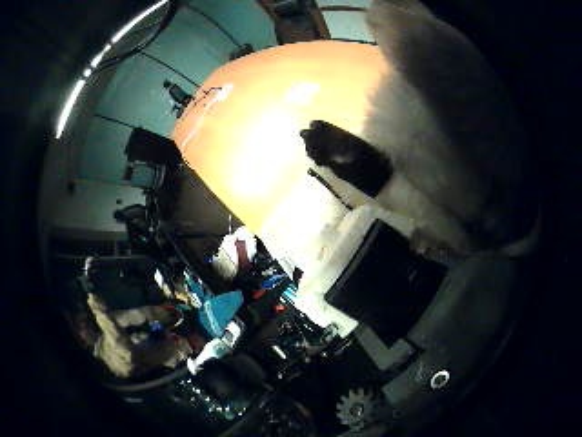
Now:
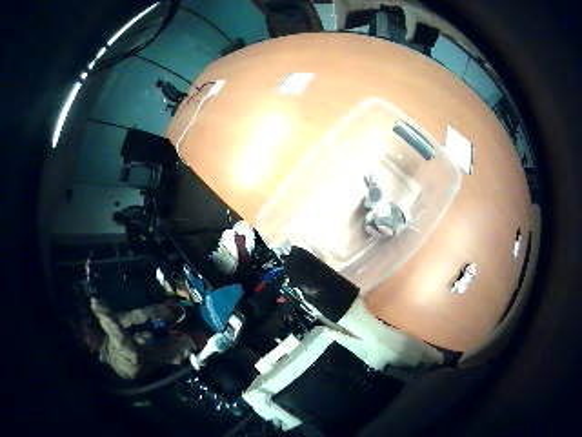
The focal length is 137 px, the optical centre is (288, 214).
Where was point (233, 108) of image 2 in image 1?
[240, 114]
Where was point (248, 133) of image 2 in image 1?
[253, 141]
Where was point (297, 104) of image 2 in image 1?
[303, 114]
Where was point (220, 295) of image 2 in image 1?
[220, 301]
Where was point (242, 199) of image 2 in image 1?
[245, 205]
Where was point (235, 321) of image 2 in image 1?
[234, 327]
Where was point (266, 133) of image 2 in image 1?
[272, 142]
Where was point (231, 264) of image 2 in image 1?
[231, 270]
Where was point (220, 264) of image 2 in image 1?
[220, 270]
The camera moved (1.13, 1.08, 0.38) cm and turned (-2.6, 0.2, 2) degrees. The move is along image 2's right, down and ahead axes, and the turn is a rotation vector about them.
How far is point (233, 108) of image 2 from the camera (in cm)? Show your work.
Match in image 1: (240, 114)
Lens distortion: too large to triangulate
Depth by eye: about 68.8 cm
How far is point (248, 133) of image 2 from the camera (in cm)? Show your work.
Match in image 1: (253, 141)
Lens distortion: too large to triangulate
Depth by eye: about 61.8 cm
